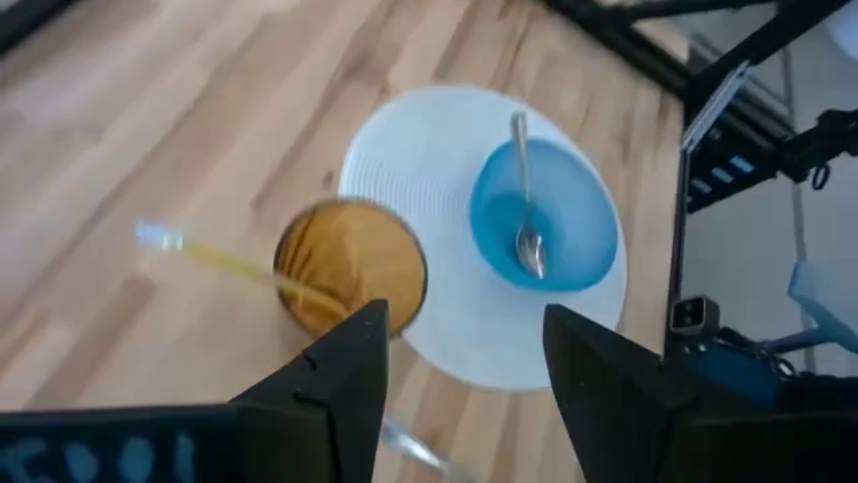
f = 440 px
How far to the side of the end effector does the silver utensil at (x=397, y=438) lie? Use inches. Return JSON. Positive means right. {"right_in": -1.6}
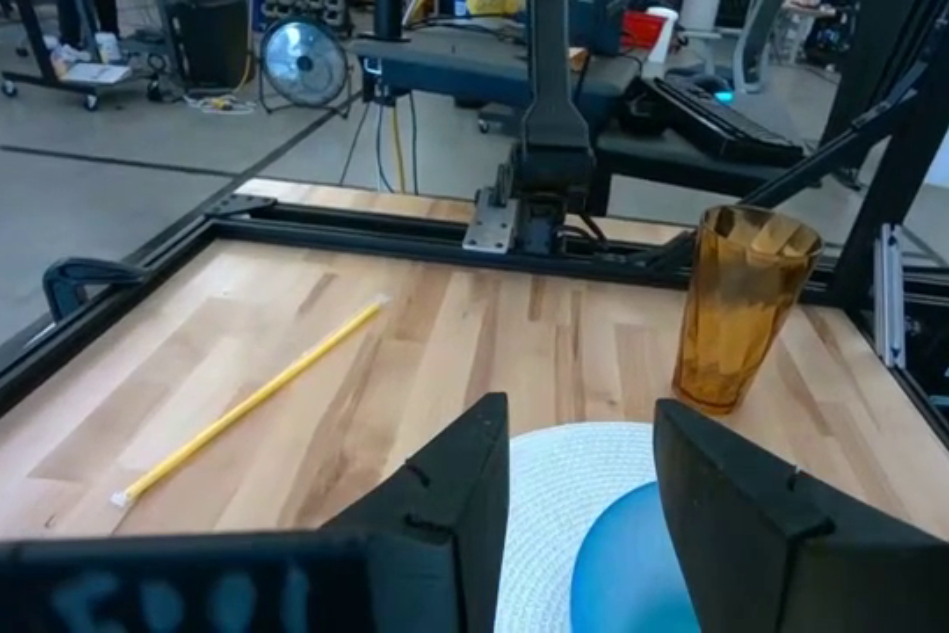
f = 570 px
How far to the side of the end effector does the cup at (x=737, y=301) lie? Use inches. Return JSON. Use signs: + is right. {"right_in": 5.4}
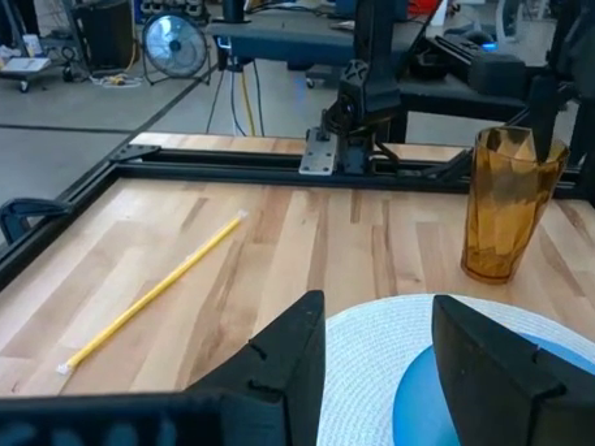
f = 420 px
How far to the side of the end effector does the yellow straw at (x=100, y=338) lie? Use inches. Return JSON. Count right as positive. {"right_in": -9.3}
